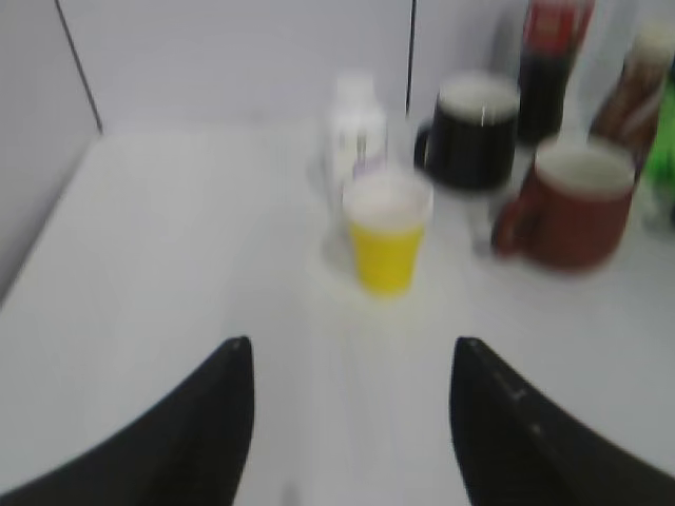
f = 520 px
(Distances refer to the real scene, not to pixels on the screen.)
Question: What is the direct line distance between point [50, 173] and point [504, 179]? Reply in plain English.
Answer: Point [50, 173] and point [504, 179] sit about 0.48 meters from each other.

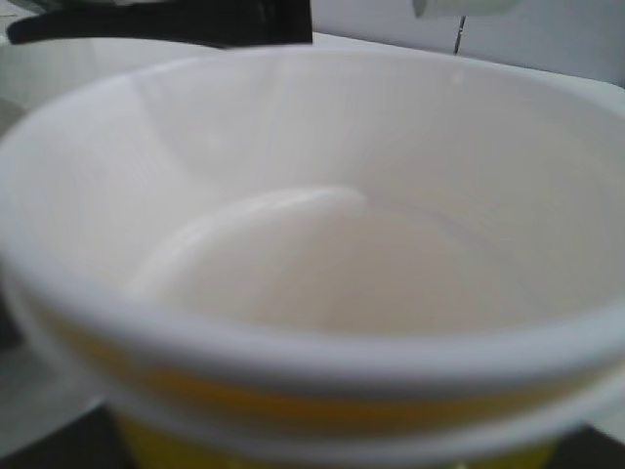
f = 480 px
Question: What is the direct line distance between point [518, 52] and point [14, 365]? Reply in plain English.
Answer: Point [518, 52] and point [14, 365] sit about 0.54 meters from each other.

